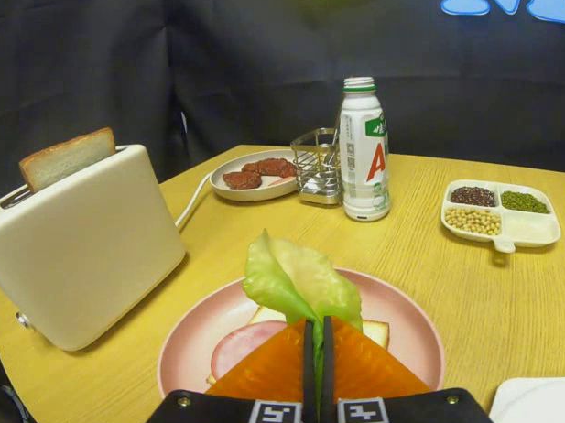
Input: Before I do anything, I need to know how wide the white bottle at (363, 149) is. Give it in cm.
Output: About 5.8 cm.
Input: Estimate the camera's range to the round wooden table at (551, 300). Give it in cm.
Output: About 21.1 cm.
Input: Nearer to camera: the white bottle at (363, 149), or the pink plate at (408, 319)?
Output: The pink plate.
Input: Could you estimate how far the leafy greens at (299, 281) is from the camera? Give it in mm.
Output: About 153 mm.
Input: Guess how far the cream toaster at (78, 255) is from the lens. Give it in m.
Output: About 0.195 m.
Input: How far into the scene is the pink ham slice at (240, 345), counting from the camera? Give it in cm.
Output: About 19.6 cm.
